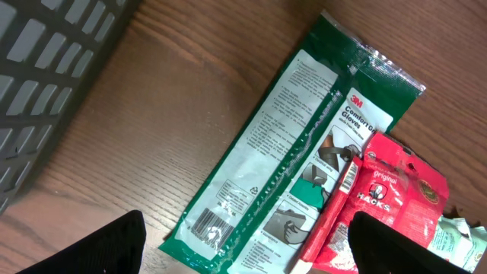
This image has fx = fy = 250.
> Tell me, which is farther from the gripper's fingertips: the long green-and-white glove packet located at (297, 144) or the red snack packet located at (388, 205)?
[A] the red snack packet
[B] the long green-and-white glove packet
A
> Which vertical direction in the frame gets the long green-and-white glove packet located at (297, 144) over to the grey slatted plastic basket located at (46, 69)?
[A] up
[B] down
A
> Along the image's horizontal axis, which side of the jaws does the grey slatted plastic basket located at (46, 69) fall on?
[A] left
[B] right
A
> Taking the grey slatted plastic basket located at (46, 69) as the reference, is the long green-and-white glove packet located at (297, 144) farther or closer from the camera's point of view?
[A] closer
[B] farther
B
